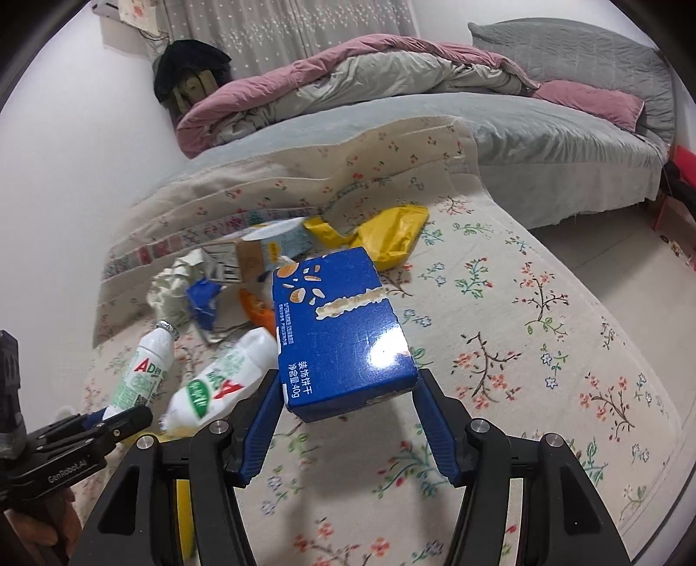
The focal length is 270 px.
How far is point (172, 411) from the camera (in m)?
0.15
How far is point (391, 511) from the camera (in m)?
0.12
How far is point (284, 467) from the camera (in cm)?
14.5
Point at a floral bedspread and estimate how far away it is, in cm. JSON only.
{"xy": [513, 338], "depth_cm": 16.9}
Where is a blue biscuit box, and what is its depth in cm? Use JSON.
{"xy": [344, 356], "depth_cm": 11.4}
